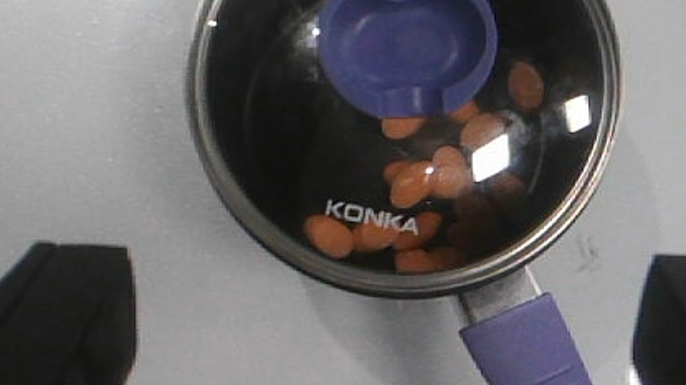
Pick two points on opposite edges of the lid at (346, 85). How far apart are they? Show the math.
True size ≈ 16.7 cm
Edge pixels: (192, 85), (619, 85)
Size in pixels = 619 - 192 = 427 px
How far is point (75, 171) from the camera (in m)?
0.40
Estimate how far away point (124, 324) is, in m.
0.10
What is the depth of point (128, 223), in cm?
39.6
